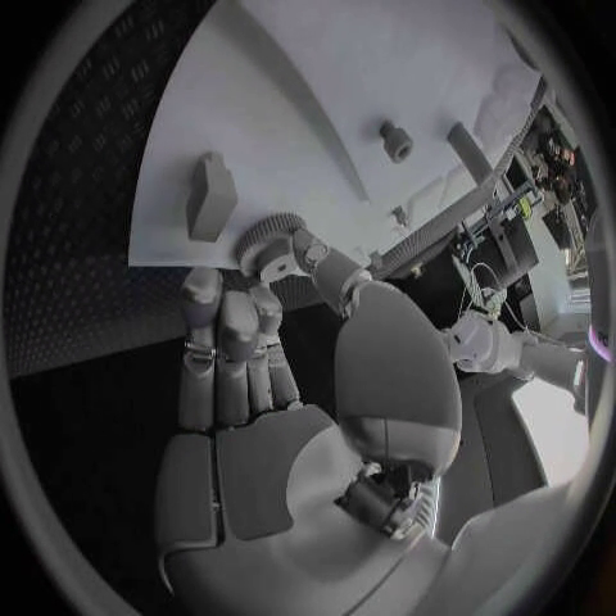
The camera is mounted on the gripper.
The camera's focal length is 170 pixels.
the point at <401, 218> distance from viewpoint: 17.6 centimeters.
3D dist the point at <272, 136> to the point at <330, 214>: 8.4 centimeters.
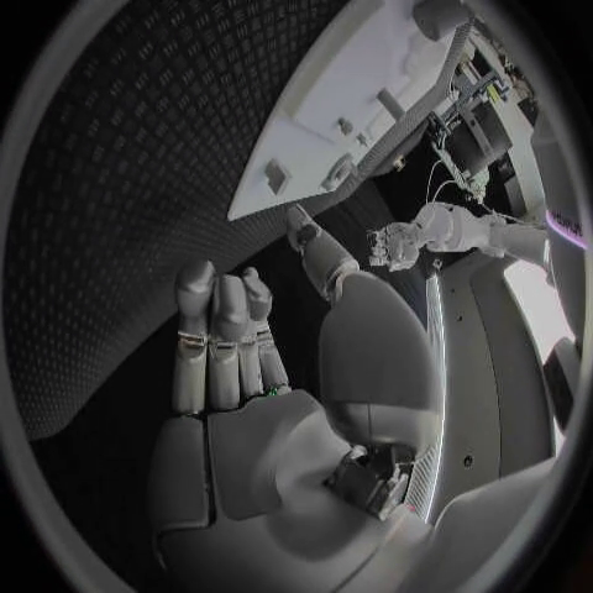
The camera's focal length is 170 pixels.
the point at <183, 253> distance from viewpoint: 15.8 centimeters.
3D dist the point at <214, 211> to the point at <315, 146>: 13.7 centimeters.
